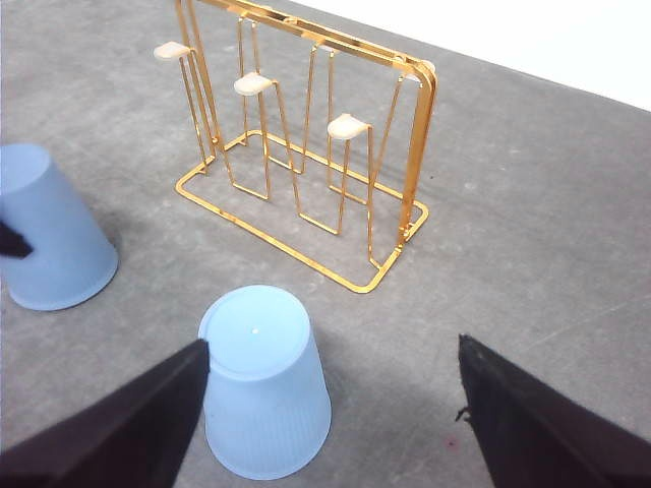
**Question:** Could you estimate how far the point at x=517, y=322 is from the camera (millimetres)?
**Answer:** About 370 millimetres.

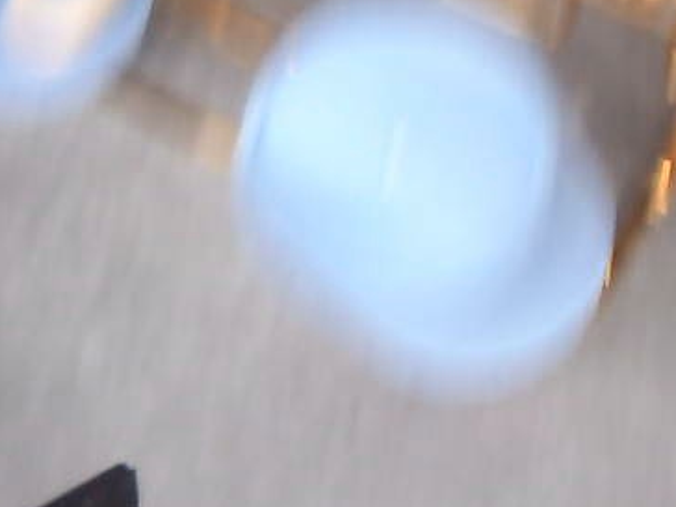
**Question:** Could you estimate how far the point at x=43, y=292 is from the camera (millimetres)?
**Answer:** About 315 millimetres.

